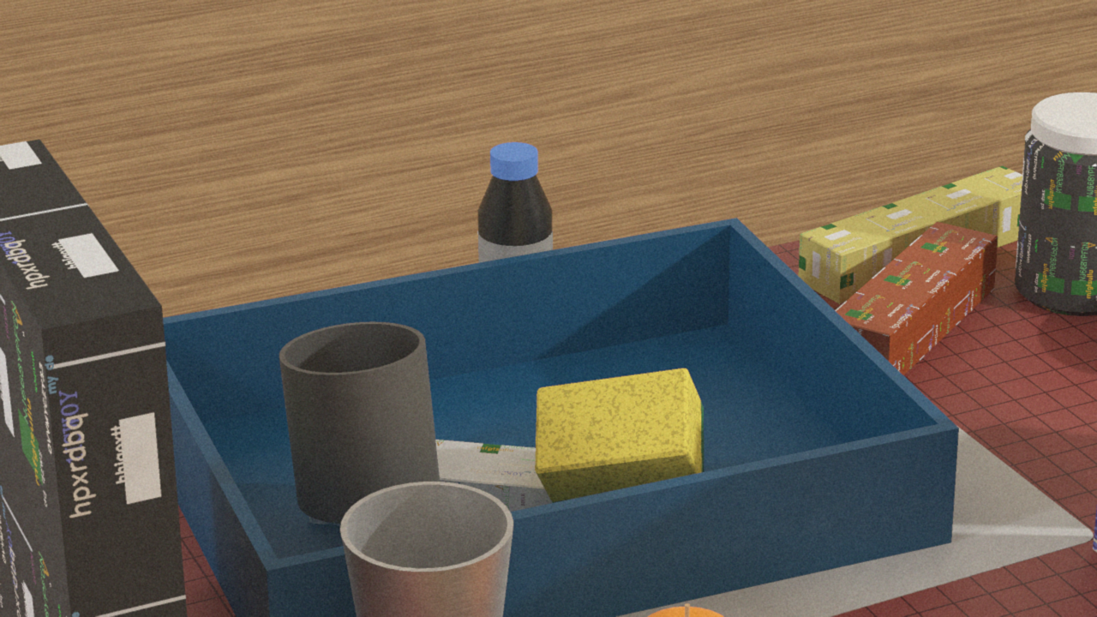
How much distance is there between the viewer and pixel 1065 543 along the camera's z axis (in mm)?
1583

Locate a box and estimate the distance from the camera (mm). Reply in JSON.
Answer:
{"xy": [900, 224], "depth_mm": 1881}

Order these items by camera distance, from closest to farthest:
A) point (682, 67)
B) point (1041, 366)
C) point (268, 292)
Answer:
1. point (1041, 366)
2. point (268, 292)
3. point (682, 67)

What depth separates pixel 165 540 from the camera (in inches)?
49.51

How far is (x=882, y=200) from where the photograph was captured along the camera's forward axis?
393.8 centimetres

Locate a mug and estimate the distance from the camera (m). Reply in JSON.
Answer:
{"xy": [357, 414], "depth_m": 1.490}

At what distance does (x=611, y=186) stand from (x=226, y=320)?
2.325 meters

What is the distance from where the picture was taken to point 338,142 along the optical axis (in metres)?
4.140

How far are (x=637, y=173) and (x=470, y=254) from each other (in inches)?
13.94

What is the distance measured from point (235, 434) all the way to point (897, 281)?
17.24 inches

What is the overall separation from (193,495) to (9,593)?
20.5 cm

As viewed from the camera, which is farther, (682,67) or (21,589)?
(682,67)

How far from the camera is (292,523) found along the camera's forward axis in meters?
1.606

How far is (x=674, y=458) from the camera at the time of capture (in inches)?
59.80

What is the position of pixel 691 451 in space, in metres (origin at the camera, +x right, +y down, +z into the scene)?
(0.078, 0.078, 1.523)

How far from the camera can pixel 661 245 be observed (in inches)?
70.07

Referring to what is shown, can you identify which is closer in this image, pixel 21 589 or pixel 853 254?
pixel 21 589

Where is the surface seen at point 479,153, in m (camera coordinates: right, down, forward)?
(-0.102, -0.228, 4.098)

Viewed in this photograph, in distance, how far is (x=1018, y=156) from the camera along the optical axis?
4070mm
